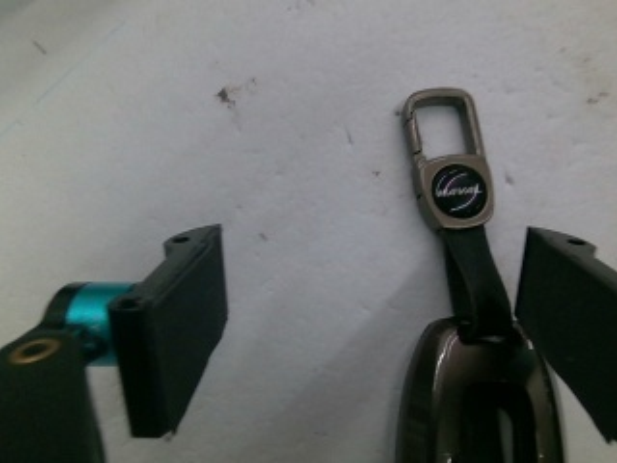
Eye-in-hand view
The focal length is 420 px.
Operator: Checking: how far is the point at <542, 101> from the fob at pixel <477, 396>? It may not be in the frame, in which case answer "N/A".
Robot: 9.2 cm.
Operator: distance from camera to the point at <309, 417>?
Robot: 11.2 cm.
Operator: How far does the clip lie from the point of view of this shot? It may not be in the frame, in which case answer "N/A".
Robot: 11.6 cm.
